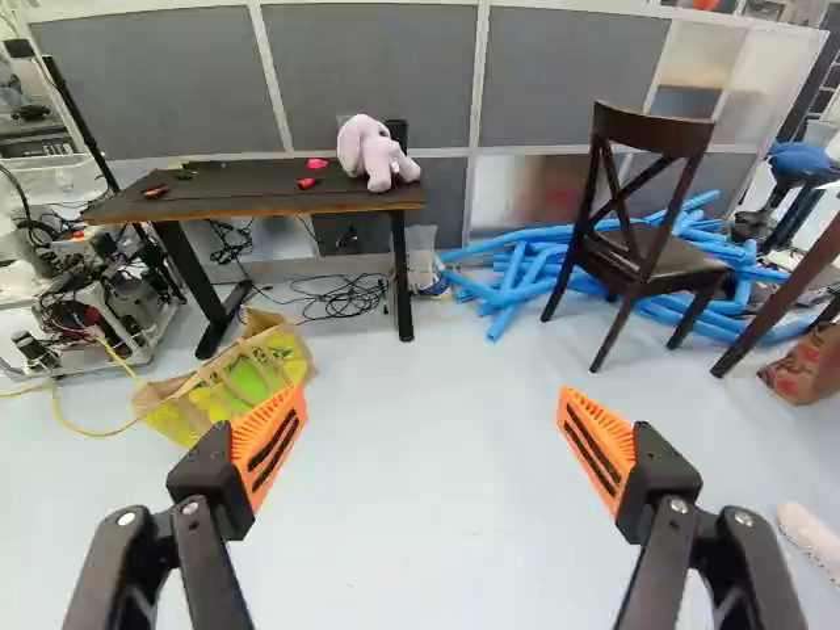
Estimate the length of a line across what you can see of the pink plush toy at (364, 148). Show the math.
True span ≈ 25.5 cm
Edge pixels: (344, 123), (391, 181)
Apparent span = √((391 - 344)² + (181 - 123)²) = 75 px
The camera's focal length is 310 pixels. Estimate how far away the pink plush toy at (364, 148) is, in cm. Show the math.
Distance = focal length × true span / apparent span = 310 × 25.5 / 75 = 105.4 cm
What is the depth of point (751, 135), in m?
1.561
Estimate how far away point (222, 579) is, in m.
0.085
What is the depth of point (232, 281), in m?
1.773
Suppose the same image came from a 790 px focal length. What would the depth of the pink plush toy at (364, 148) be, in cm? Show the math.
Distance = focal length × true span / apparent span = 790 × 25.5 / 75 = 268.6 cm
